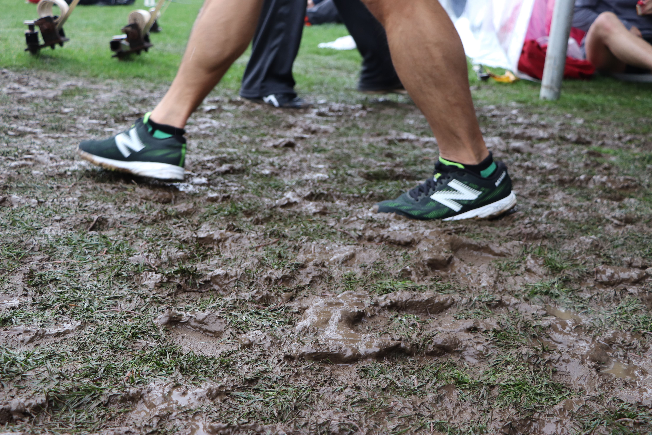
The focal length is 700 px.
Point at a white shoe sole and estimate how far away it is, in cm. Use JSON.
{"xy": [137, 167], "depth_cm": 152.6}
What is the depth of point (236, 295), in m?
1.159
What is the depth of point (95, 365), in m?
0.992
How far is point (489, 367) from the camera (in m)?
1.042
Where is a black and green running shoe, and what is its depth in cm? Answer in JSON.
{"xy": [456, 196], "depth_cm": 145.1}
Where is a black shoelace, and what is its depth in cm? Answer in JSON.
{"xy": [427, 186], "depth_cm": 148.4}
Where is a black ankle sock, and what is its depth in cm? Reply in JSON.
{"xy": [474, 168], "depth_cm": 144.8}
